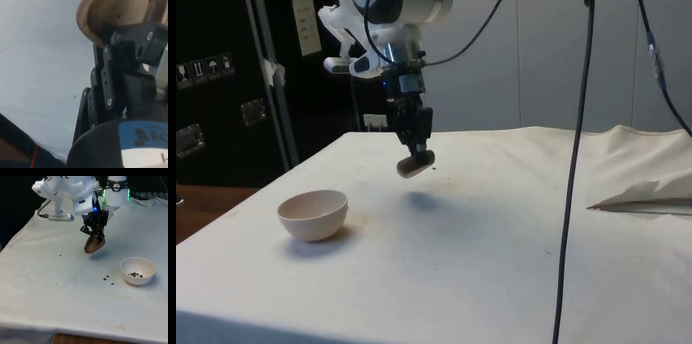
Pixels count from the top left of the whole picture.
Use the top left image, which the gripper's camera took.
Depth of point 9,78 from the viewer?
52.2 cm

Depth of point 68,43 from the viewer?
40.1 cm

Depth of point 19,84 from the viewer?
53.6 cm

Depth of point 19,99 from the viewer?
59.5 cm

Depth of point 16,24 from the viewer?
38.4 cm

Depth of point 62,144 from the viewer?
81.3 cm

